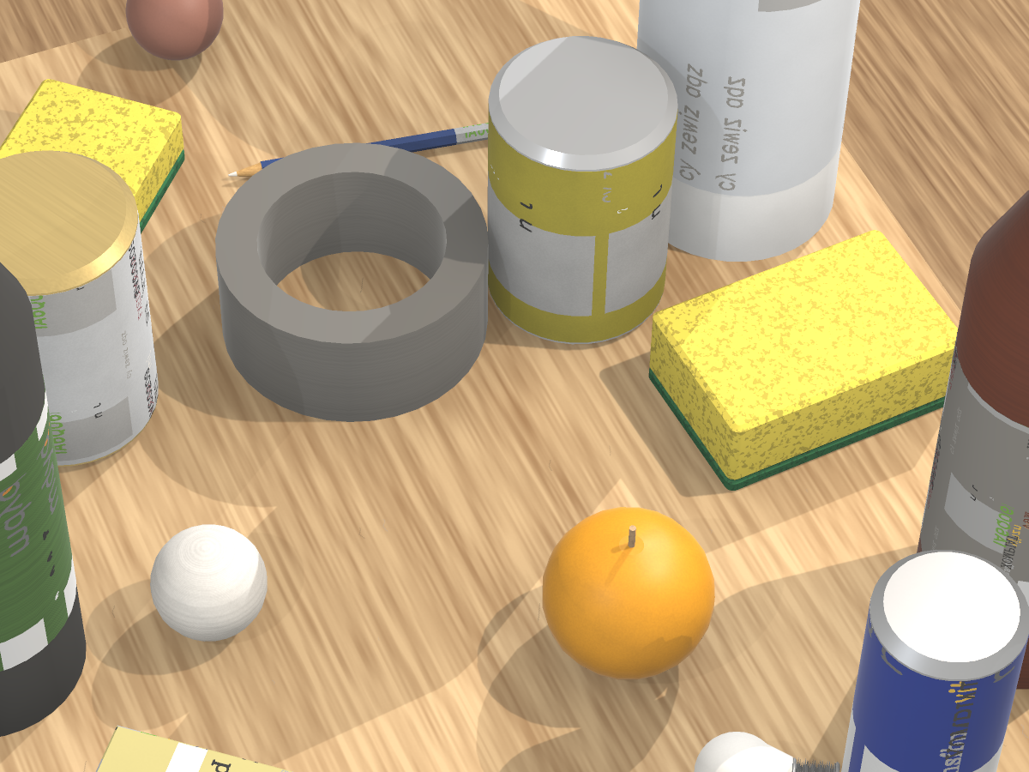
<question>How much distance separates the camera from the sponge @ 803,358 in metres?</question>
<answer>1.21 meters</answer>
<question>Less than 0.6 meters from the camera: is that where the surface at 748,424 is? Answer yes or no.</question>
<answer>No</answer>
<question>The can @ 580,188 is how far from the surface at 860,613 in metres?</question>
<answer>0.20 meters</answer>
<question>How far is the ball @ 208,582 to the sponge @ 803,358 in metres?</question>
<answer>0.25 meters</answer>
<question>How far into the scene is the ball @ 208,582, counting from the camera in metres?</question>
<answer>1.14 meters</answer>
